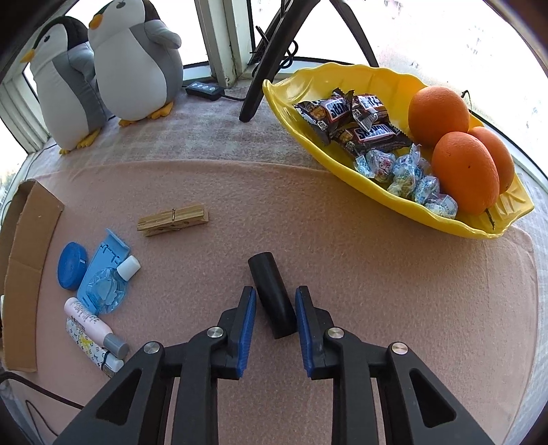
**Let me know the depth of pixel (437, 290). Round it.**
12 cm.

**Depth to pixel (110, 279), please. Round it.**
12 cm.

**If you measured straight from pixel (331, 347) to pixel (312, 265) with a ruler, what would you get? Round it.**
7 cm.

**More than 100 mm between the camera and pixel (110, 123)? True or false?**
True.

